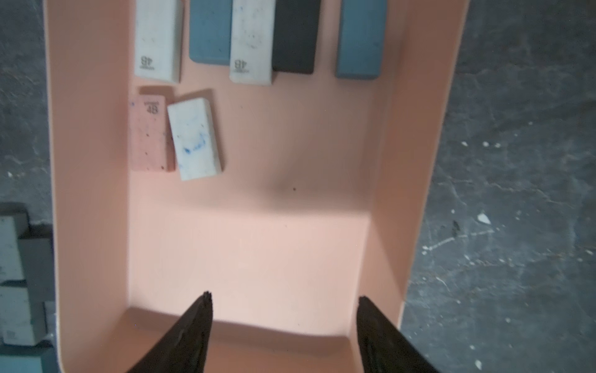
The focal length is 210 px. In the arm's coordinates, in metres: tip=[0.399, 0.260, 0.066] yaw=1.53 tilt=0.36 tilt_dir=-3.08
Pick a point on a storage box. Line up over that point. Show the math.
Storage box: pixel (258, 245)
Spot straight below the gripper: (292, 255)
Offset right in the image ~ -0.024 m
Offset up in the image ~ 0.006 m
Image right, in the arm's axes = (cos(yaw), sin(yaw)) = (cos(1.53), sin(1.53)) = (0.041, 0.999)
Image up, in the arm's axes = (-sin(yaw), cos(yaw)) = (-0.999, 0.041)
Move = offset right * image right + offset up * image up = -0.024 * (0.041, 0.999) + 0.006 * (-0.999, 0.041) = (-0.007, -0.024) m
Goal = tip + move = (0.399, 0.260) + (-0.007, -0.024) = (0.392, 0.236) m
Distance to move = sqrt((-0.007)**2 + (-0.024)**2) = 0.025 m
Lined up before moving (within 0.02 m)? 0.025 >= 0.02, so no
